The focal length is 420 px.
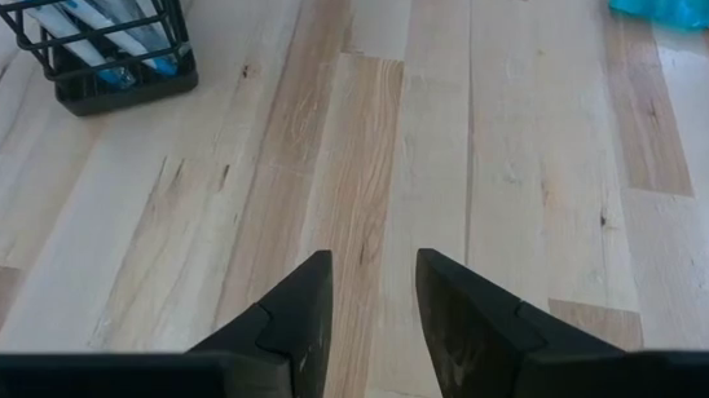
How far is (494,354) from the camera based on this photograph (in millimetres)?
66

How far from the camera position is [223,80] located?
0.266m

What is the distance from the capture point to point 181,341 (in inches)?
7.77

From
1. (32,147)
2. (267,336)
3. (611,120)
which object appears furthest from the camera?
(611,120)

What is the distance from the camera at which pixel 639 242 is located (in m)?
0.234

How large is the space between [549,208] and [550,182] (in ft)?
0.056

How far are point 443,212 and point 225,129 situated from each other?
0.137 m

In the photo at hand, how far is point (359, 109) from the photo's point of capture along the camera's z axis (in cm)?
26.3

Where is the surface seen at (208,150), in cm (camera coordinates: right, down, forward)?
(-8.6, -2.9, 24.3)

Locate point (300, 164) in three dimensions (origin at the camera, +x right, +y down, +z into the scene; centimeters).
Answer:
(-3.1, -2.0, 24.3)

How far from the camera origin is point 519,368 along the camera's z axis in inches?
2.34

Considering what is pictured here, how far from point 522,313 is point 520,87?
24.1 centimetres

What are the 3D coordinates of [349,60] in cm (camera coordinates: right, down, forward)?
(-0.3, -9.3, 28.0)

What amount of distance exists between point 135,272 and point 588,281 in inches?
9.24

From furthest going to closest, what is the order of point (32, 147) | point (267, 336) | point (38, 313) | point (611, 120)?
point (611, 120) > point (32, 147) > point (38, 313) > point (267, 336)

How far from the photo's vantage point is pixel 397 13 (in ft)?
0.990

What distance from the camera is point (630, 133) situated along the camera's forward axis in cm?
26.6

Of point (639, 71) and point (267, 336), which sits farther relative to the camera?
point (639, 71)

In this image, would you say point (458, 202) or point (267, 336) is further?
point (458, 202)

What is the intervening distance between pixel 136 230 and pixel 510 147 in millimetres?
219

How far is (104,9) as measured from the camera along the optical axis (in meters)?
0.200

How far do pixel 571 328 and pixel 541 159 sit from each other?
0.683 ft

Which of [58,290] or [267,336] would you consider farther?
[58,290]
